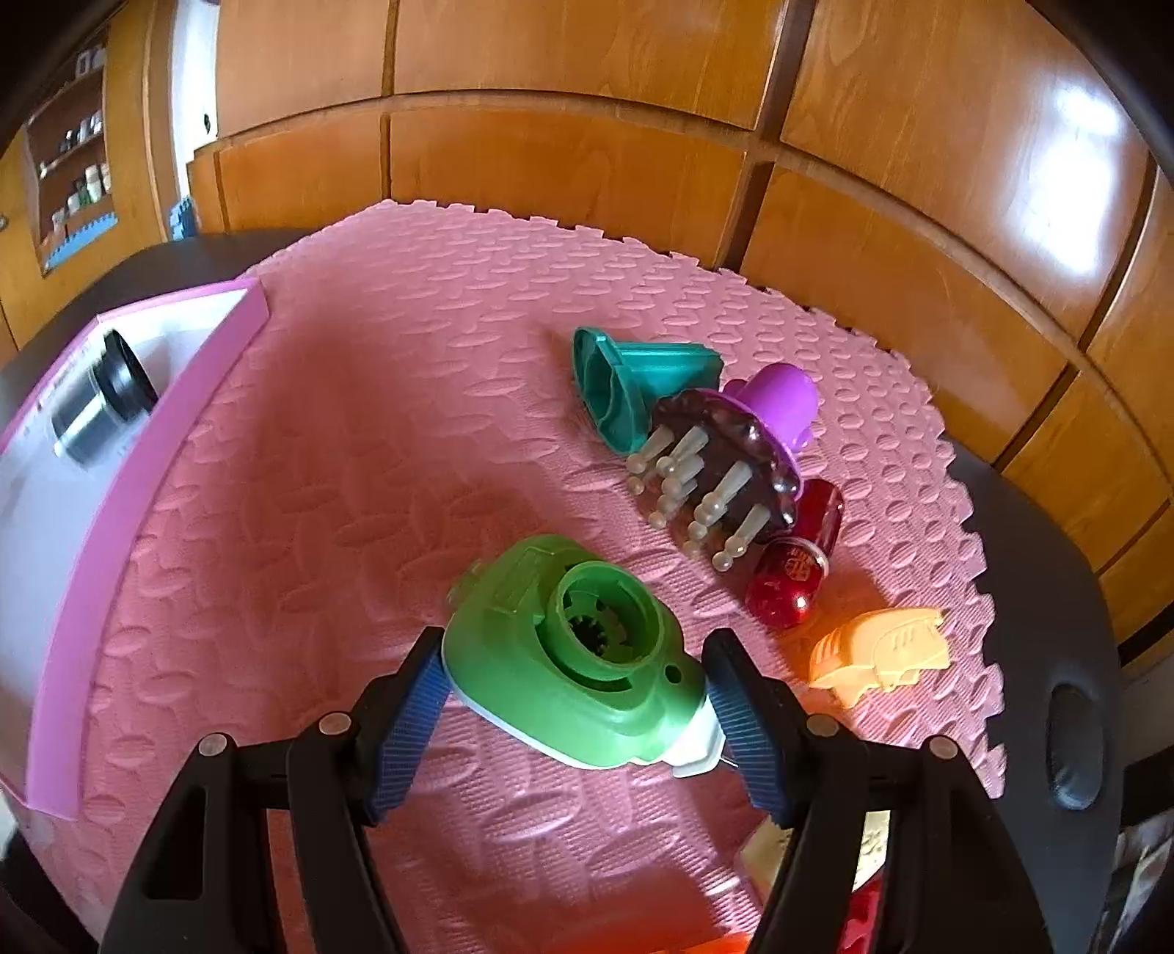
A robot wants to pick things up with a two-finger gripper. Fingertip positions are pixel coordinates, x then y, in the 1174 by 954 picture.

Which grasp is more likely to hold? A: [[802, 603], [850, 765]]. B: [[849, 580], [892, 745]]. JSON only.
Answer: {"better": "B", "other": "blocked"}

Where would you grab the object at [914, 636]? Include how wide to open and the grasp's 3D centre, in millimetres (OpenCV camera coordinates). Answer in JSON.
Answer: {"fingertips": [[858, 605], [886, 724]], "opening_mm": 52, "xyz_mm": [117, 59, 143]}

